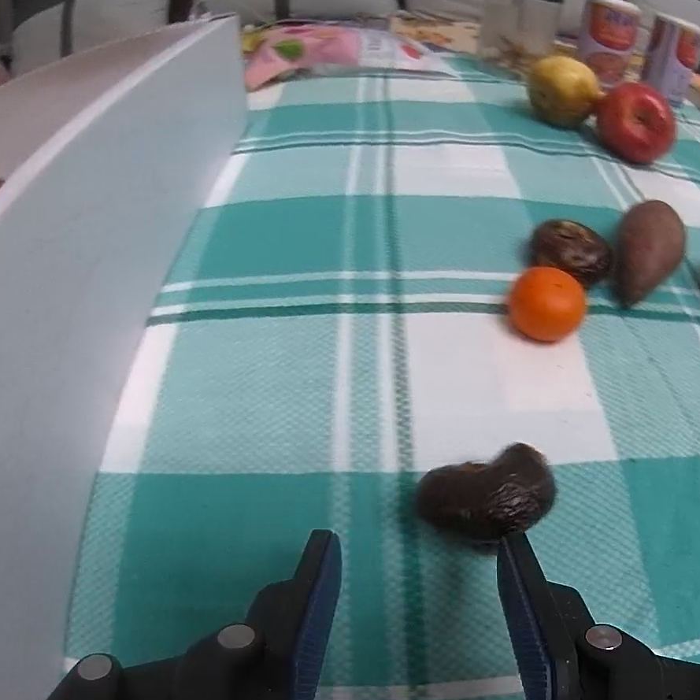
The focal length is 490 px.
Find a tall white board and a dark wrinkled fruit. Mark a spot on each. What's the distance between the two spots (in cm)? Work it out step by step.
Tall white board: at (28, 332), depth: about 11.3 cm
Dark wrinkled fruit: at (489, 498), depth: about 13.3 cm
Offset across the image: about 14.8 cm
Depth offset = 13.3 - 11.3 = 2.0 cm
Total distance = sqrt(offset across the image^2 + depth offset^2) = sqrt(14.8^2 + 2.0^2) = 14.9 cm
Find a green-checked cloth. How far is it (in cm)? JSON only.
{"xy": [280, 498], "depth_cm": 15.9}
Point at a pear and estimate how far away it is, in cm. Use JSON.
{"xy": [564, 90], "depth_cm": 30.7}
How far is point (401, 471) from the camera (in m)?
0.167
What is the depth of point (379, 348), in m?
0.198
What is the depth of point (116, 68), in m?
0.250
